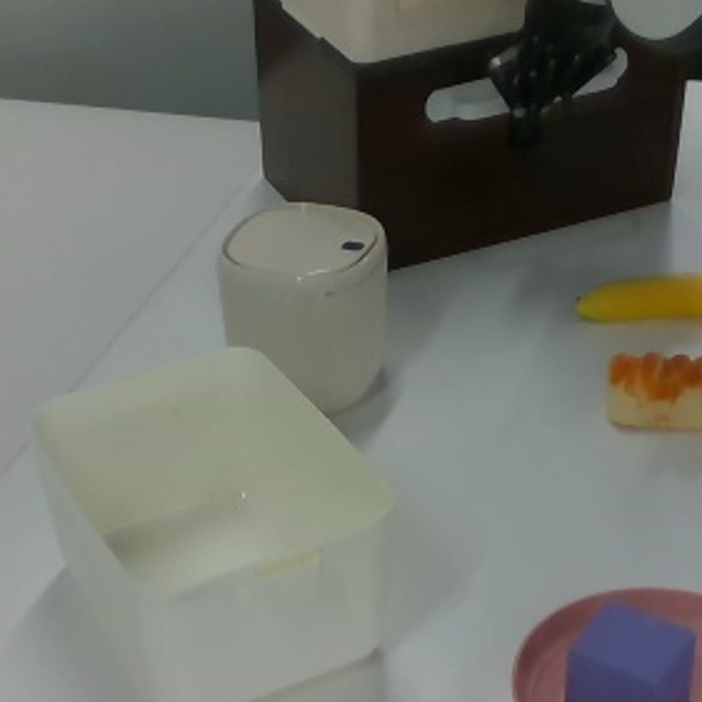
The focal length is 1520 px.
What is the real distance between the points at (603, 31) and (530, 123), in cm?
13.8
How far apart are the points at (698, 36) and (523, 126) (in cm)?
31.1
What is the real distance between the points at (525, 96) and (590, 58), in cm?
6.7
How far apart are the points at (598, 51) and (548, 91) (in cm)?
5.4
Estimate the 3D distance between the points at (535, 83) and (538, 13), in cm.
8.1
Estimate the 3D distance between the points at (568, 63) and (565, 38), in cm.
5.8
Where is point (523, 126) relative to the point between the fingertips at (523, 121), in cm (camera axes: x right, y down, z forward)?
-0.2, 0.7, -1.1
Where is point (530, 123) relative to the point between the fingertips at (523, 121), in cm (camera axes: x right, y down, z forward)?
0.5, 0.5, -1.3
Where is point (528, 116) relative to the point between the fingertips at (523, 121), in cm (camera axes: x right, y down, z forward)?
0.0, 0.1, -2.3
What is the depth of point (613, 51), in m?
1.34
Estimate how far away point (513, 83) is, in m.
1.32
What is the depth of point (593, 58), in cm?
134.5
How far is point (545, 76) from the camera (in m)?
1.32
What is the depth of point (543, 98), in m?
1.37
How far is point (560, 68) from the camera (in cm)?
133.2
